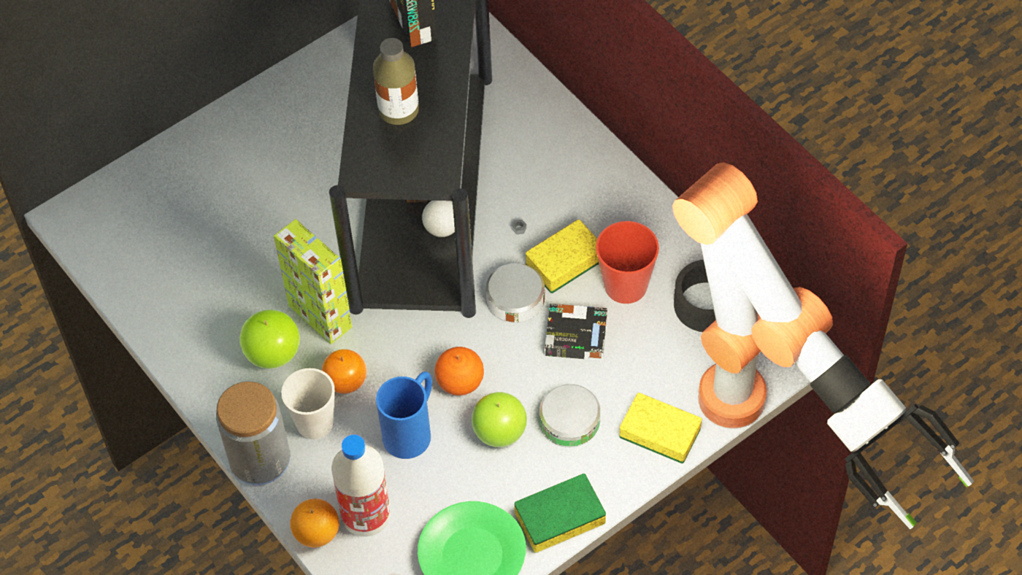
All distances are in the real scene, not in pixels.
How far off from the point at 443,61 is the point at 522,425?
51.7 cm

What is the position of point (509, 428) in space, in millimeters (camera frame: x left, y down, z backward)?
(2, 193, -2822)

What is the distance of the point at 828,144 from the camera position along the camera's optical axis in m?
4.154

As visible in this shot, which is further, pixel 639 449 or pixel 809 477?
pixel 809 477

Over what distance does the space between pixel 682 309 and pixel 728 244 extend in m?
0.379

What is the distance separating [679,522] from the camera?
12.167 ft

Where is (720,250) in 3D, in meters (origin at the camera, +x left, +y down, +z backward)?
(-0.264, -0.046, -2.595)

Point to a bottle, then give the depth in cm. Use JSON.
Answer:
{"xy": [396, 83], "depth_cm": 273.6}

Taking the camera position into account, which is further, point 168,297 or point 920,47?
point 920,47

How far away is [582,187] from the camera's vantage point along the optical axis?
3108mm

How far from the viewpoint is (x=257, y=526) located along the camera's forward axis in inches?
146.66

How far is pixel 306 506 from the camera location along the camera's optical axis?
276.4 cm

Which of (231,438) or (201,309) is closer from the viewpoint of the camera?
(231,438)

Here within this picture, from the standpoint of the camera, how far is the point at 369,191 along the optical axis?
2752 millimetres

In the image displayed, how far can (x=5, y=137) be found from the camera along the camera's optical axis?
2.958 meters

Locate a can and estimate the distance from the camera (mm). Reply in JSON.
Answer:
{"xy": [569, 415], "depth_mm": 2856}

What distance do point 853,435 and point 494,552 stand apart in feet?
1.668

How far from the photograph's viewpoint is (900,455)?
12.372 feet

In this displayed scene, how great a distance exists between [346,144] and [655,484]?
62.9 cm
